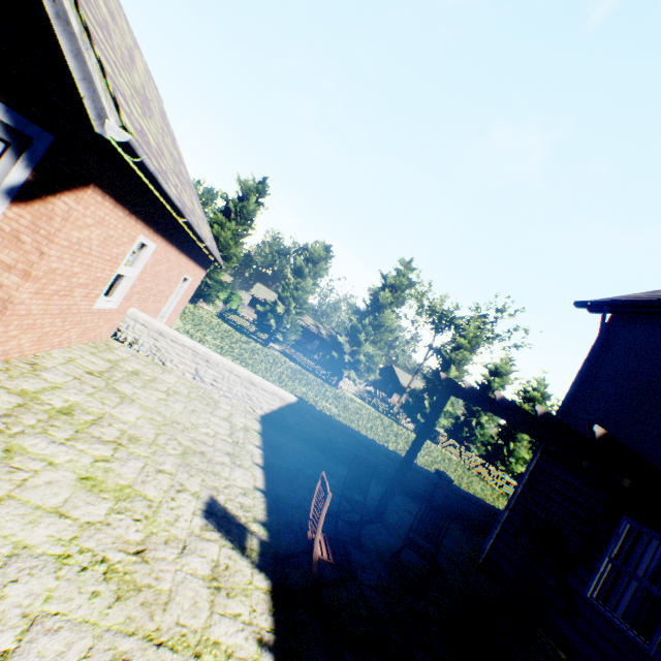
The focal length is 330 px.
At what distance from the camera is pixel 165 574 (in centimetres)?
282

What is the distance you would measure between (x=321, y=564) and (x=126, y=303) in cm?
656

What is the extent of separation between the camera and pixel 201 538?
3443mm

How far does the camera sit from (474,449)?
34.0 m

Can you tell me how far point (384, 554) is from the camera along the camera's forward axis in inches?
212

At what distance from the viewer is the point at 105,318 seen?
683cm

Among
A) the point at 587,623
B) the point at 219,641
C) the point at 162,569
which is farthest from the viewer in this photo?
the point at 587,623

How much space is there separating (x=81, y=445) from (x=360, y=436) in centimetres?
692

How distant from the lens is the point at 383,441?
16.2 meters

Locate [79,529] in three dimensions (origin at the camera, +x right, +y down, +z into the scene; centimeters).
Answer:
(-210, 166, 276)

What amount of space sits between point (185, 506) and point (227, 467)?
1396 mm

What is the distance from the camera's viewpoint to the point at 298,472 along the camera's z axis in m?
6.56

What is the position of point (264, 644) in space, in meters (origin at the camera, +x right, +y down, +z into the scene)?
(-0.54, 2.60, 2.73)

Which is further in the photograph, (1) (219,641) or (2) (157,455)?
(2) (157,455)

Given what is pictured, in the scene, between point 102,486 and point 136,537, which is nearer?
point 136,537

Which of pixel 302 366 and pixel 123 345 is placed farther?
pixel 302 366

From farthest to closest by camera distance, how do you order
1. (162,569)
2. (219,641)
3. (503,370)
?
(503,370) → (162,569) → (219,641)

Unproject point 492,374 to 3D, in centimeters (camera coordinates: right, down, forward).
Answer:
(1758, 477, 3594)

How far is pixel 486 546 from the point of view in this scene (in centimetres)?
765

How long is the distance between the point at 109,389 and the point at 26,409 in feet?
5.16

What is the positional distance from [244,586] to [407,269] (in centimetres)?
2983

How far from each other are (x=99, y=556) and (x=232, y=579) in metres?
1.20

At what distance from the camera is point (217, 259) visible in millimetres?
11961
